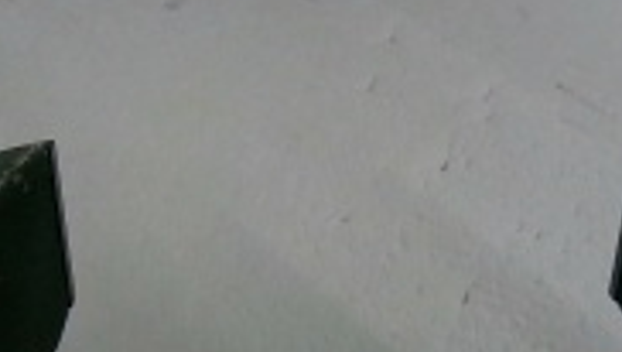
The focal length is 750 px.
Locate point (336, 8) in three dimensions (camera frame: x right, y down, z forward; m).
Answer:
(0.006, -0.043, 0.195)

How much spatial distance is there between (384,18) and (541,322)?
9.0 cm

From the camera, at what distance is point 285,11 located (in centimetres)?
19.2

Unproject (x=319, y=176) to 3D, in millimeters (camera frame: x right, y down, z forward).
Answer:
(2, 0, 159)

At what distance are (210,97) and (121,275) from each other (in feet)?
0.164

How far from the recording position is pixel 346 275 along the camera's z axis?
0.144m

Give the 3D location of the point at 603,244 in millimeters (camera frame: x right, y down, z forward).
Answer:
(61, 15, 157)

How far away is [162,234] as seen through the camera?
14.4 centimetres

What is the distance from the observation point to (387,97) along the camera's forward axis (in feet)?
0.579

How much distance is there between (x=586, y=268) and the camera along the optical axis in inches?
5.99

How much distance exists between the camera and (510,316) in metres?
0.142

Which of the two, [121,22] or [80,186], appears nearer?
[80,186]

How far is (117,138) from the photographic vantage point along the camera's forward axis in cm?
15.9

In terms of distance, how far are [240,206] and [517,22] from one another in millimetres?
97

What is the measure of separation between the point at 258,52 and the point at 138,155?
4.2cm

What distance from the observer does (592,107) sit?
0.183 meters

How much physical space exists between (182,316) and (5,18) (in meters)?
0.092

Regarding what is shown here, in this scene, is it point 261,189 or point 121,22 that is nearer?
point 261,189

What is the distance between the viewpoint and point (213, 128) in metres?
0.164
